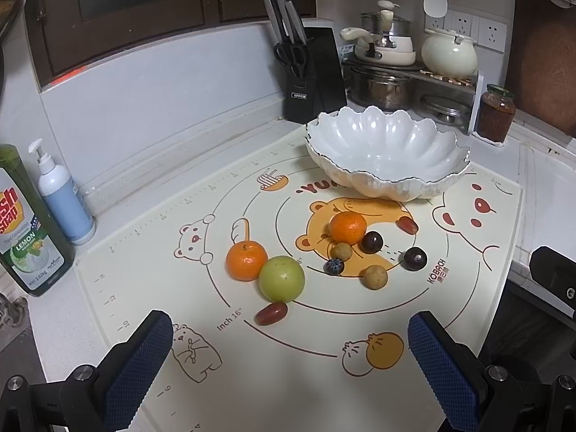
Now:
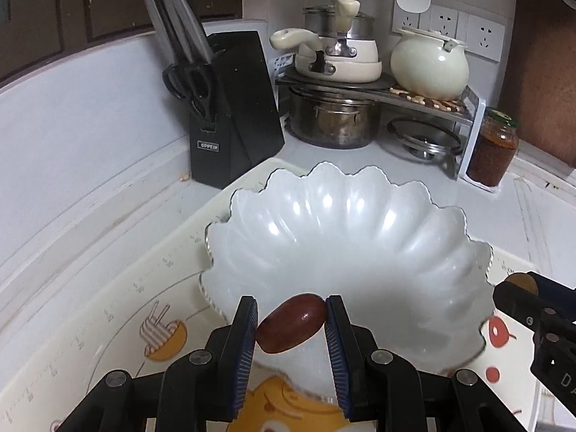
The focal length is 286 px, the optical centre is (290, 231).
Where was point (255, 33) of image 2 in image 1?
[330, 29]
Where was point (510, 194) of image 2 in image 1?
[512, 151]
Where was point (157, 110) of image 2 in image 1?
[265, 71]
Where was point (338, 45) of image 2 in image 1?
[384, 39]
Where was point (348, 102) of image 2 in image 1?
[391, 78]
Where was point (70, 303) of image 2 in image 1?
[202, 172]
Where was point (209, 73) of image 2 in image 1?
[305, 50]
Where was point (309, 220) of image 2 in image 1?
[362, 135]
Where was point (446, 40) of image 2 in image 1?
[456, 36]
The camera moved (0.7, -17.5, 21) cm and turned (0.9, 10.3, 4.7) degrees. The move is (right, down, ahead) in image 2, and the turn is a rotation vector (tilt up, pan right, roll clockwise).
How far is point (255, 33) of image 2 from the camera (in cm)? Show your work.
In image 1: (330, 29)
Lens distortion: too large to triangulate
Estimated depth ≈ 33.2 cm
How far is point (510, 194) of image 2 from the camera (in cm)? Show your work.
In image 1: (512, 151)
Lens distortion: too large to triangulate
Estimated depth ≈ 46.2 cm
